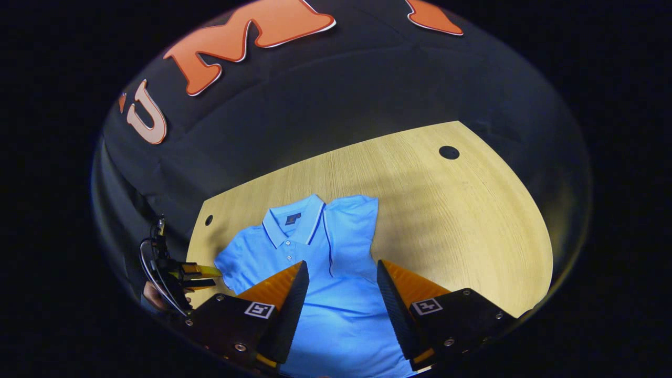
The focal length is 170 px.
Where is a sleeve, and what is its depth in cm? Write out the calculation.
Location: (350, 214)
Opposite edges: (328, 238), (372, 239)
Size in the image = sqrt((372 - 328)^2 + (239 - 238)^2) = 44 px
Physical size: about 8.0 cm
Depth = focal length * physical size / size in the image = 170 * 8.0 / 44 = 30.9 cm
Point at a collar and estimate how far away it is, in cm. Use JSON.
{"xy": [308, 206], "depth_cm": 35.7}
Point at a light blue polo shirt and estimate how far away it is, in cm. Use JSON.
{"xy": [311, 231], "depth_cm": 32.4}
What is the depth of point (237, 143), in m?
0.374
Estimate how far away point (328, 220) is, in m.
0.321
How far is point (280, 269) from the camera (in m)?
0.294
